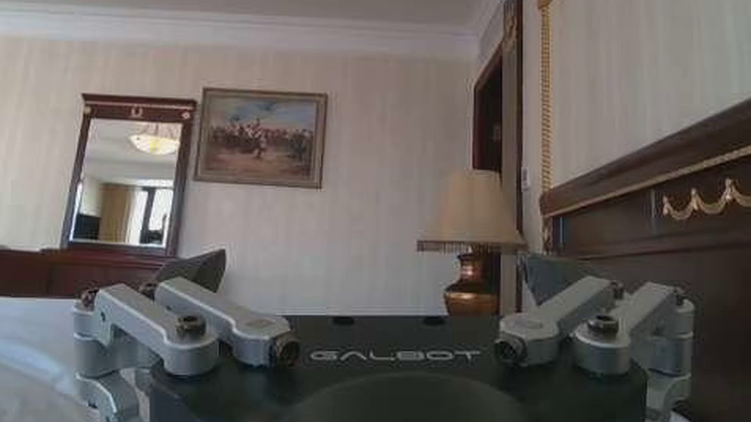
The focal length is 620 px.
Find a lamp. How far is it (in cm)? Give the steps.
Location: (474, 227)
Edges: (446, 302), (500, 178)
Span in the image = √((500 - 446)² + (302 - 178)²) = 135 px
True span ≈ 53.3 cm
Depth = focal length × true span / span in the image = 620 × 53.3 / 135 = 244.8 cm
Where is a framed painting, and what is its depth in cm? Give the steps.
Location: (262, 136)
Edges: (199, 133), (323, 141)
Span in the image = √((323 - 199)² + (141 - 133)²) = 124 px
True span ≈ 78.5 cm
Depth = focal length × true span / span in the image = 620 × 78.5 / 124 = 392.5 cm
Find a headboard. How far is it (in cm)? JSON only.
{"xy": [734, 210], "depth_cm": 99.7}
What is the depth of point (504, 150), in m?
2.86
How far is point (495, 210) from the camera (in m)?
2.39
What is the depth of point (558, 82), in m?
2.17
